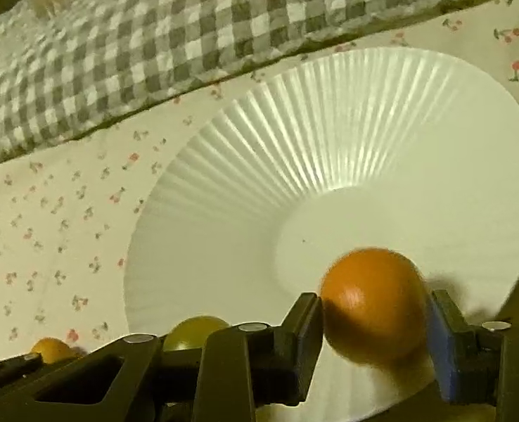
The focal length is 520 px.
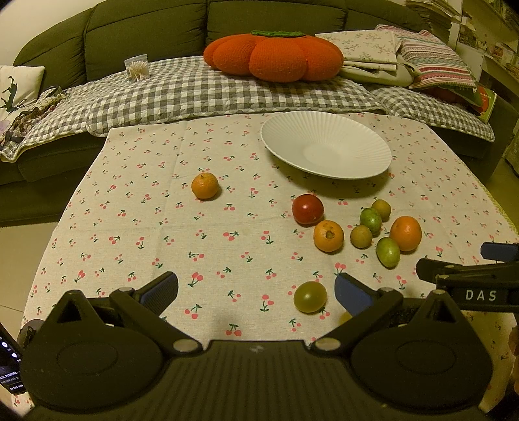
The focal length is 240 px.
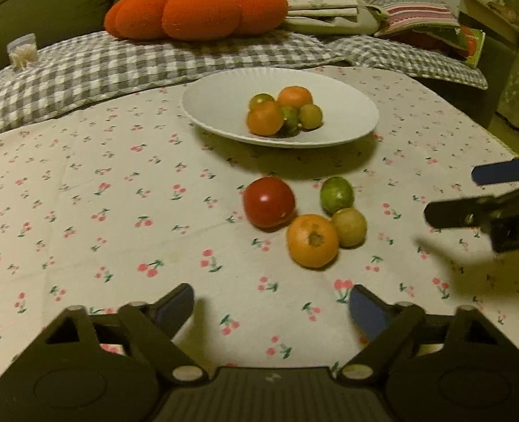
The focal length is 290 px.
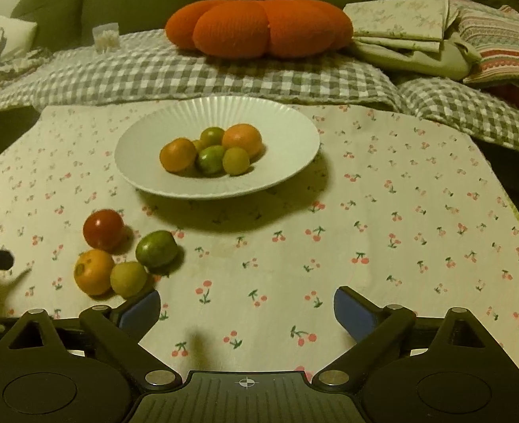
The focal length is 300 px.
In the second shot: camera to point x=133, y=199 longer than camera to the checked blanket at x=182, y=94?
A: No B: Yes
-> A
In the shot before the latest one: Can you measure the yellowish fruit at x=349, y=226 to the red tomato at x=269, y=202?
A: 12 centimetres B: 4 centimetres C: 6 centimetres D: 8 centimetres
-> C
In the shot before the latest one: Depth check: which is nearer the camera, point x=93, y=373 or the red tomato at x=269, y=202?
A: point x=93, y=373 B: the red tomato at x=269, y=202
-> A
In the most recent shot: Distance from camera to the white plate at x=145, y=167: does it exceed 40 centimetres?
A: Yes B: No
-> B
